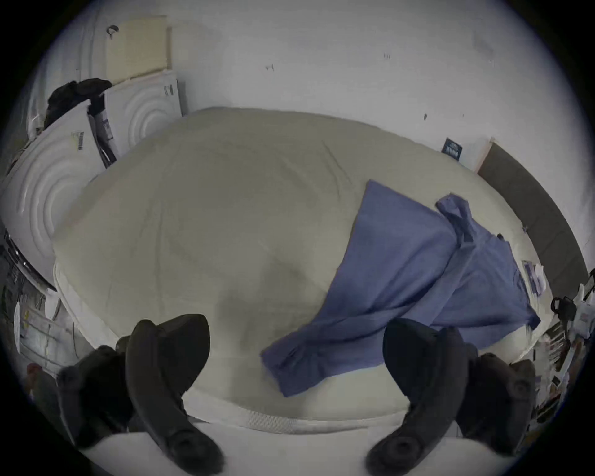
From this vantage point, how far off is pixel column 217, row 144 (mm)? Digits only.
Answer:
430
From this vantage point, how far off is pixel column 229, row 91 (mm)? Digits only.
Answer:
787
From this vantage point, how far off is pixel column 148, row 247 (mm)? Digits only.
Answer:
210
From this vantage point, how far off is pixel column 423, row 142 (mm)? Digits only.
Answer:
835
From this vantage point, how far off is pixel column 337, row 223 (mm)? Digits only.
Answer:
270
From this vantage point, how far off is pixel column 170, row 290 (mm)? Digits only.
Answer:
179
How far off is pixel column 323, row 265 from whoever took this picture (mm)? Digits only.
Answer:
225
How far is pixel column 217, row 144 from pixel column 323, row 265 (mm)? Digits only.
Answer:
458
